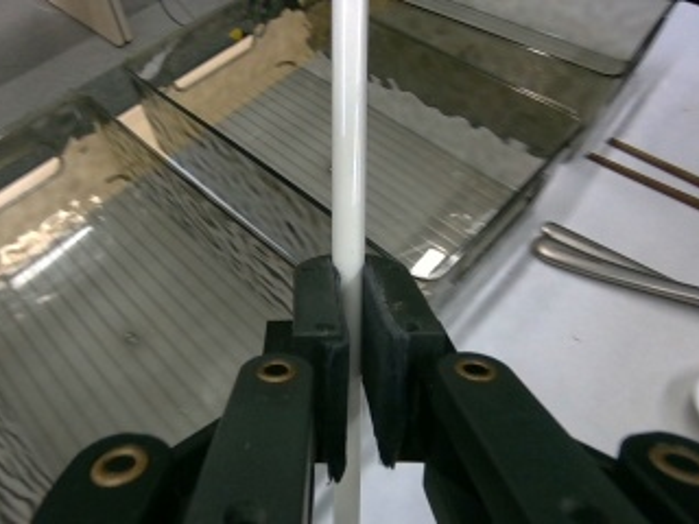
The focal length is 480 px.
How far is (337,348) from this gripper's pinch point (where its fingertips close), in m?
0.04

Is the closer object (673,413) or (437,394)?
(437,394)

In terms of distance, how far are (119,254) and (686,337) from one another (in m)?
0.36

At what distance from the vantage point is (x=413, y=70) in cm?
34.4

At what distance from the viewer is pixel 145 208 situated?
331 millimetres

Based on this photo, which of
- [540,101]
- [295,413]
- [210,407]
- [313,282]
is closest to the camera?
[295,413]

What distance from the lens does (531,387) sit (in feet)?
0.90

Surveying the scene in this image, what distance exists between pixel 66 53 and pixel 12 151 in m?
1.65

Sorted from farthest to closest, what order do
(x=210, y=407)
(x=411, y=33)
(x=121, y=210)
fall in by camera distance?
1. (x=411, y=33)
2. (x=121, y=210)
3. (x=210, y=407)

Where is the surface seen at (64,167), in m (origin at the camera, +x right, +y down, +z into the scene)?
(-0.198, -0.066, 0.312)

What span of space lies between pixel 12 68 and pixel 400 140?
1749 mm

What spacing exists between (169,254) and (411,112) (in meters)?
0.21

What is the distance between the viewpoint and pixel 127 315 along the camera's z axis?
0.28 metres

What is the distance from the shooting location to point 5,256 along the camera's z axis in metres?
0.31

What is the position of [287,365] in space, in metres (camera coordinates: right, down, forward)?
(-0.010, 0.016, 0.072)

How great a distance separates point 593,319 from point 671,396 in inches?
2.15

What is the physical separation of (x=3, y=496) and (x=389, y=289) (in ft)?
0.61

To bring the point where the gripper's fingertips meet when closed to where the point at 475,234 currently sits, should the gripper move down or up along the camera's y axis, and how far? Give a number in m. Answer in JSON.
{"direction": "up", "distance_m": 0.021}

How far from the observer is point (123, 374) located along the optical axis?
0.27 metres

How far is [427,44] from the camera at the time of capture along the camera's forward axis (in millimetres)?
324

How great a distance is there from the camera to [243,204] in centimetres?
31.4

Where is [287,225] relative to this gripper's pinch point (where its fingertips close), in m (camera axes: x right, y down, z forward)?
(-0.038, -0.030, 0.174)

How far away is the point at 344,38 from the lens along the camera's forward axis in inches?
3.47

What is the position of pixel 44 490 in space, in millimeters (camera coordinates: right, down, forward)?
(-147, 110, 215)

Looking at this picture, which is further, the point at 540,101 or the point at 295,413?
the point at 540,101

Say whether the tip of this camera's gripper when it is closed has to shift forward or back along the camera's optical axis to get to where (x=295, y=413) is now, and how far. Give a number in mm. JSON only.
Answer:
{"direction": "back", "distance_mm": 53}

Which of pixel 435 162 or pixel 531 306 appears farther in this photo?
pixel 435 162
